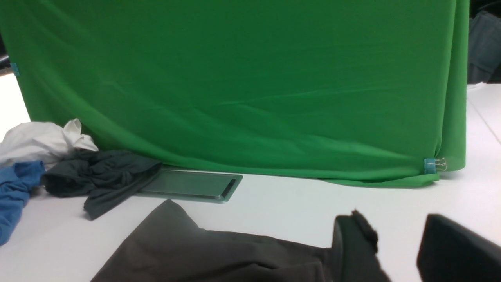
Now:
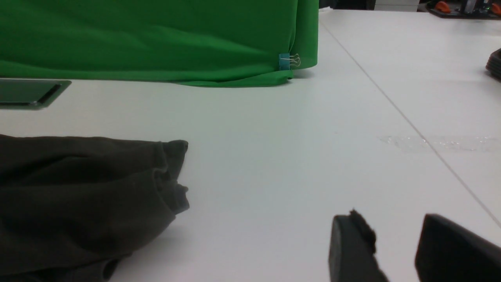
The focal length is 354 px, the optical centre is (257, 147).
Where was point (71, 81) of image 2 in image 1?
[242, 176]
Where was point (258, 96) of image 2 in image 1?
[402, 200]
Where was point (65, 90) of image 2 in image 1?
[239, 184]
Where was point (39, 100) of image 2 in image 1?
[222, 194]
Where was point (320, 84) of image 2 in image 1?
[469, 189]
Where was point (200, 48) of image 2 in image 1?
[348, 153]
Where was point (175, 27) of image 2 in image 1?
[327, 136]
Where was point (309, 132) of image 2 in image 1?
hidden
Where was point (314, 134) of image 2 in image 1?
hidden
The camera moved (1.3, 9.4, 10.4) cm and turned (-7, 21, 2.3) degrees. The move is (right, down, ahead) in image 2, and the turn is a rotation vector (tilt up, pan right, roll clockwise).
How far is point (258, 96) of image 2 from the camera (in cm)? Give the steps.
Same point in image 1: (402, 200)
Lens distortion: small
With the camera's turn undone = (402, 200) rotated by (7, -21, -2.3) degrees = (265, 151)
Shift in y = 151 - 96 = 55 px
Pixels from centre = 151 - 147 = 4 px
Depth = (focal length * move down - pixels from centre * move ahead) / shift = (354 * 9.4 - 4 * 10.4) / 55 = (3327.6 - 41.6) / 55 = 3286 / 55 = 59.7 cm
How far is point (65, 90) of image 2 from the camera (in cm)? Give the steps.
Same point in image 1: (239, 184)
Lens distortion: small
With the camera's turn undone = (239, 184) rotated by (7, -21, -2.3) degrees = (101, 145)
Shift in y = 145 - 90 = 55 px
Pixels from centre = 145 - 147 = -2 px
Depth = (focal length * move down - pixels from centre * move ahead) / shift = (354 * 9.4 - (-2) * 10.4) / 55 = (3327.6 - (-20.8)) / 55 = 3348.4 / 55 = 60.9 cm
